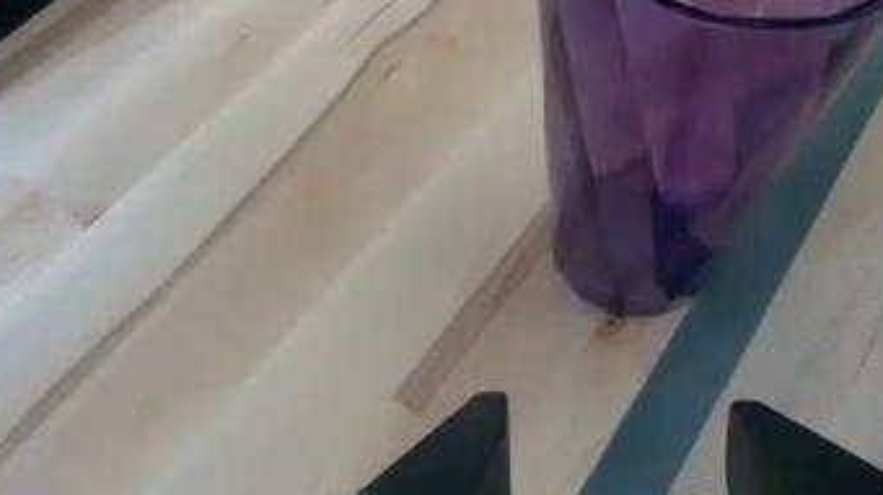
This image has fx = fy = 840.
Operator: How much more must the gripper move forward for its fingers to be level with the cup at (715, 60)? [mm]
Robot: 80 millimetres
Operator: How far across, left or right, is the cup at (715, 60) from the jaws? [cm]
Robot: Right: 2 centimetres
